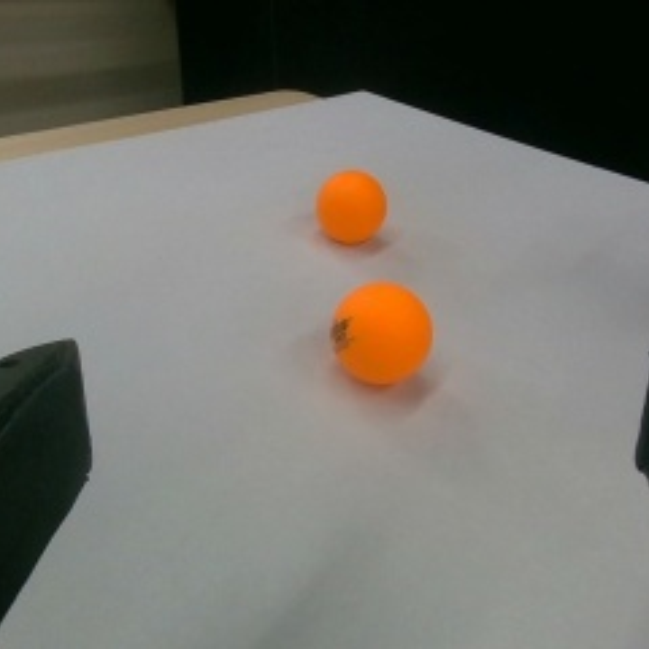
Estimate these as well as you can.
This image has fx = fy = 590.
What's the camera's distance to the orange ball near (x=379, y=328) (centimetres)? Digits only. 21.6
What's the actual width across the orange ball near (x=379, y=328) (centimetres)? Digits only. 3.9
